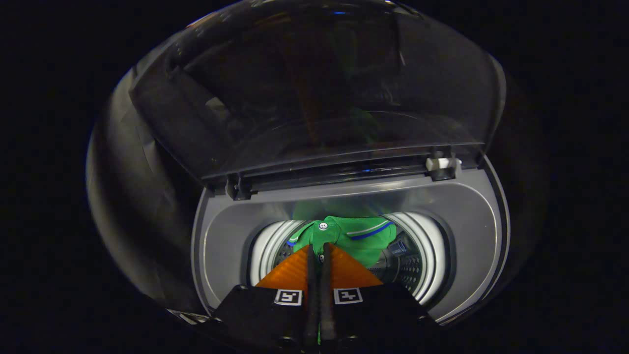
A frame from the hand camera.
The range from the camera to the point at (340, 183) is 15 centimetres.
